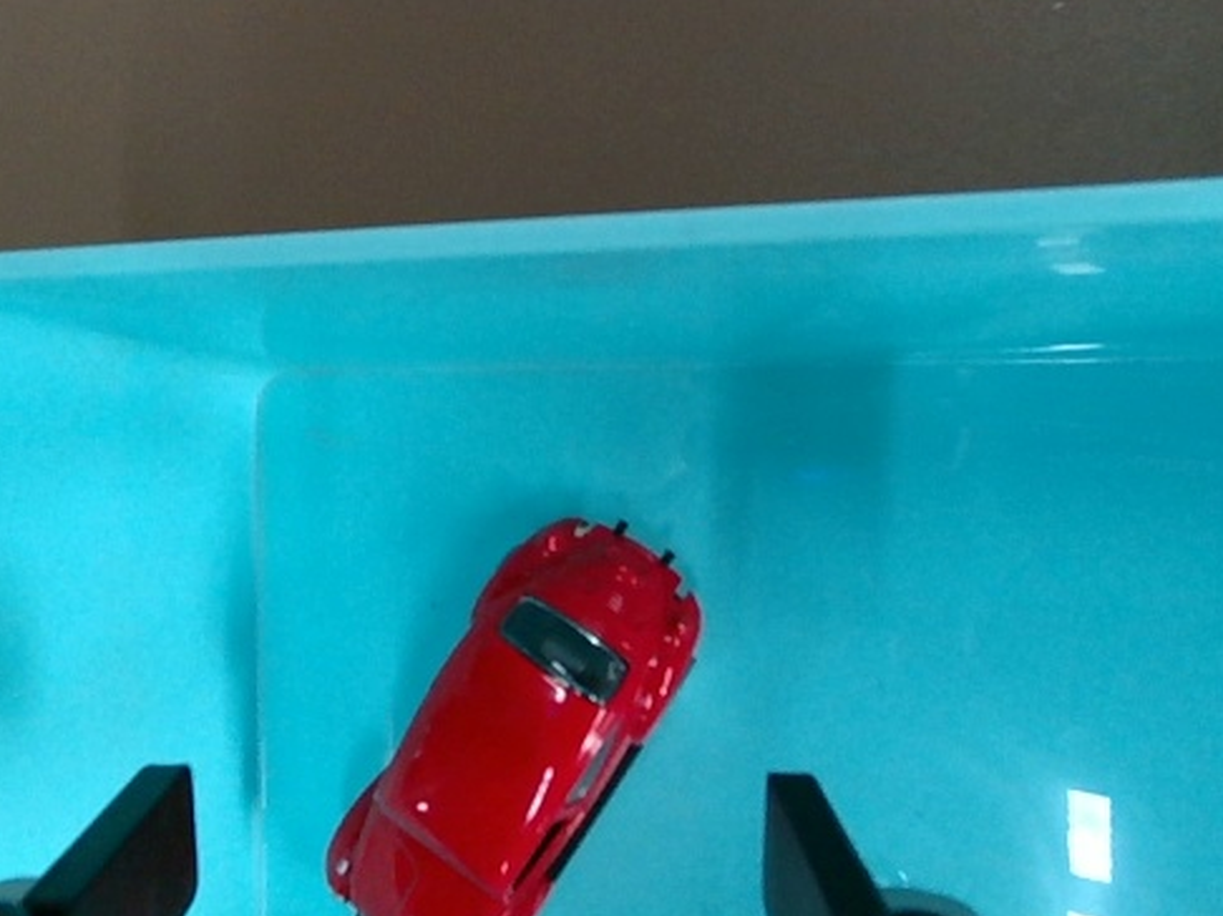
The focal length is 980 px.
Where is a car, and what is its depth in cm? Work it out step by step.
Pixel: (542, 705)
Endpoints: (430, 688), (606, 799)
Span in the image = √((606 − 430)² + (799 − 688)²) = 208 px
Physical span ≈ 4.3 cm
Depth = focal length × physical span / span in the image = 980 × 4.3 / 208 = 20.3 cm
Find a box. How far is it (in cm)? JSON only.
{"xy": [990, 466], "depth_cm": 20.5}
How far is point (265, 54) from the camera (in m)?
0.252
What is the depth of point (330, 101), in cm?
24.7
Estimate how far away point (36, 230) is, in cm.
27.1
